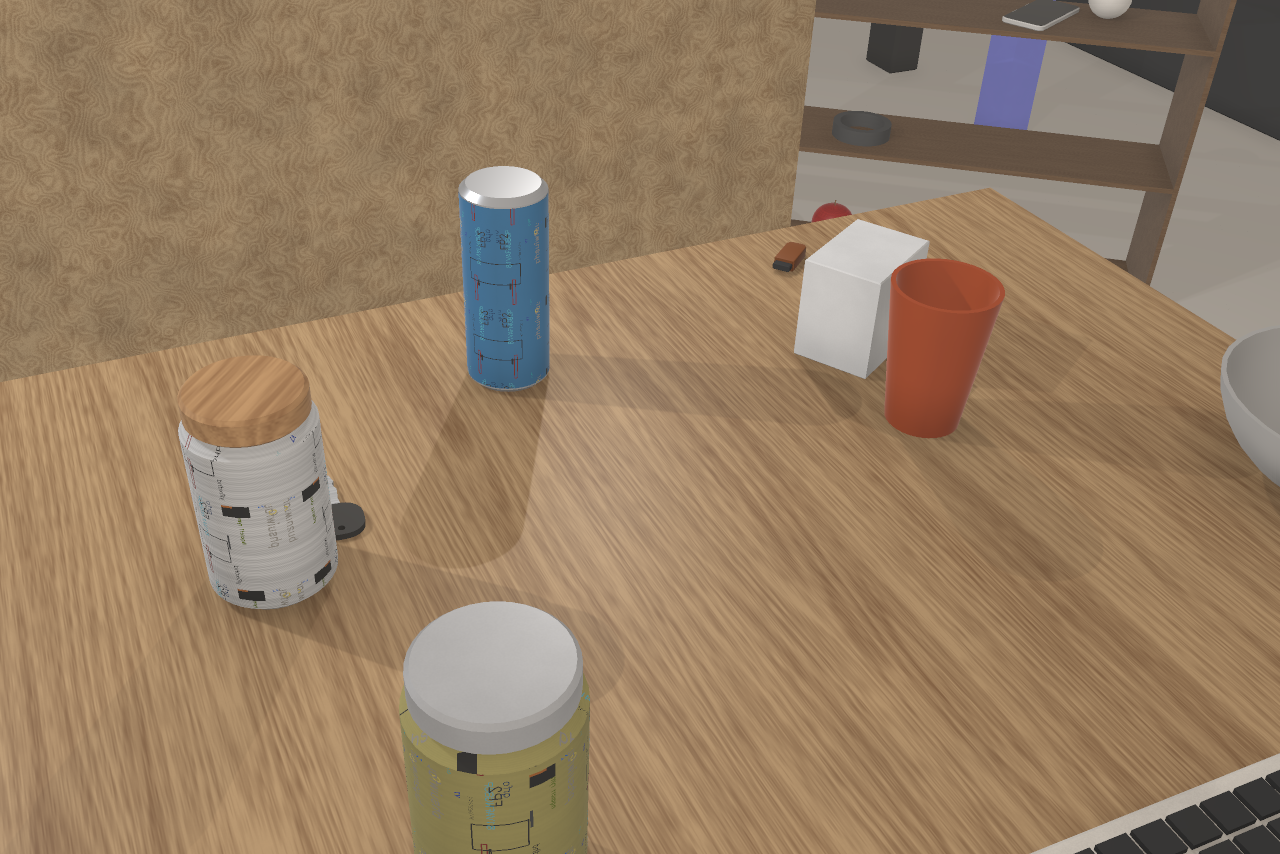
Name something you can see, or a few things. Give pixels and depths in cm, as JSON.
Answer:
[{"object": "plug", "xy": [789, 257], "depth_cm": 95.2}]

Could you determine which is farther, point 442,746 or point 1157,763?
point 1157,763

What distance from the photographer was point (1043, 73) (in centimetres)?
315.3

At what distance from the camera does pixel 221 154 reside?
1.097 meters

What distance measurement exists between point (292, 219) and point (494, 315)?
0.466 metres

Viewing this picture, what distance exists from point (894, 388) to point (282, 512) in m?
0.374

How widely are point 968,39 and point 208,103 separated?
2.696m

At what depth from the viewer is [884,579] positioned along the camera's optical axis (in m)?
0.675

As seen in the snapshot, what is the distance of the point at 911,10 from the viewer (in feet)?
6.634

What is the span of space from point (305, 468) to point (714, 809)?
0.807 feet

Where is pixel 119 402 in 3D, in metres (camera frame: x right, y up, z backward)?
(-0.321, 0.015, -0.783)

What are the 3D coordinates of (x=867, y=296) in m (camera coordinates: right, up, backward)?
(0.144, 0.083, -0.803)

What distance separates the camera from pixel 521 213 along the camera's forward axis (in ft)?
2.411

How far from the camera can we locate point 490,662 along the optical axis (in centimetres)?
44.1

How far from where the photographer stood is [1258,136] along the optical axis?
2862 millimetres

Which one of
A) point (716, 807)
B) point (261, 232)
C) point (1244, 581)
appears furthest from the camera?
point (261, 232)

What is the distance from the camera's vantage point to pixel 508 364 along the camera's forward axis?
0.791m

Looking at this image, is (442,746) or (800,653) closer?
(442,746)
